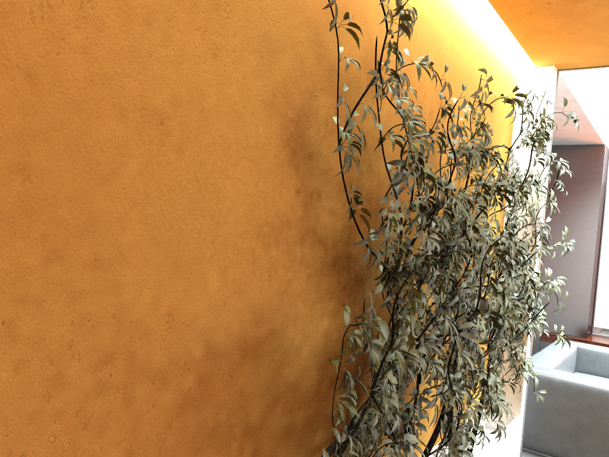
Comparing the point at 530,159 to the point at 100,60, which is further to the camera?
the point at 530,159

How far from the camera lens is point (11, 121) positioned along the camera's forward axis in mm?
1057

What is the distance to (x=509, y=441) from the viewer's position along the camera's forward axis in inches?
145

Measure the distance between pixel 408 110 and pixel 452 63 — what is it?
3.55 feet

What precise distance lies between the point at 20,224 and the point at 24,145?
16cm

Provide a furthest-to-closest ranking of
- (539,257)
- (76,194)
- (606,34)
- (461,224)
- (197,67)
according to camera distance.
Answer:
(539,257), (606,34), (461,224), (197,67), (76,194)

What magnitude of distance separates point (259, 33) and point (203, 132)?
40cm

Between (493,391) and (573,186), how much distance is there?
15.7ft

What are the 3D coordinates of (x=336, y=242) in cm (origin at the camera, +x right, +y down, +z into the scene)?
(13, 6, 209)

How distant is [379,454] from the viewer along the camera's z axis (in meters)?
1.62

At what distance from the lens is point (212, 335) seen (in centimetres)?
157

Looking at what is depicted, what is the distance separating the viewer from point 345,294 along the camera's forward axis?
7.15ft

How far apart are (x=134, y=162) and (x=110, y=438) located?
2.25ft

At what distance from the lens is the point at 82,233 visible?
3.95 ft

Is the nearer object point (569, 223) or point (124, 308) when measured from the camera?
point (124, 308)

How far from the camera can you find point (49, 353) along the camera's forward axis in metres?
1.16

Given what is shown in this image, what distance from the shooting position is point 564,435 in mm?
4107

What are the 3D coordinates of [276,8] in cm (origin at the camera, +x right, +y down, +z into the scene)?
(-9, -70, 169)

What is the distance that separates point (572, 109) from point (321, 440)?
14.1ft

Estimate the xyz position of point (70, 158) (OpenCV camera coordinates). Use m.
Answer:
(-0.52, -0.15, 1.16)

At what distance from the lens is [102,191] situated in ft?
4.05

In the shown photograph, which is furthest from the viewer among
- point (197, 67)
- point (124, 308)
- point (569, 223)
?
point (569, 223)

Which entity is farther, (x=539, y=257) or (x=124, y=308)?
(x=539, y=257)
